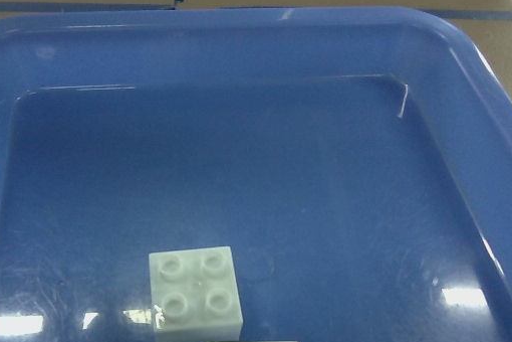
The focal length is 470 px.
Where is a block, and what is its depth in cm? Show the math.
Pixel: (193, 284)
Opposite edges: (151, 301), (237, 291)
Size in pixels = sqrt((237 - 151)**2 + (301 - 291)**2) = 87 px
Physical size ~ 3.2 cm
Depth = focal length * physical size / size in pixels = 470 * 3.2 / 87 = 17.3 cm
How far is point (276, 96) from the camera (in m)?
0.26
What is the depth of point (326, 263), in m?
0.20
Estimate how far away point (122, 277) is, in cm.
19.6
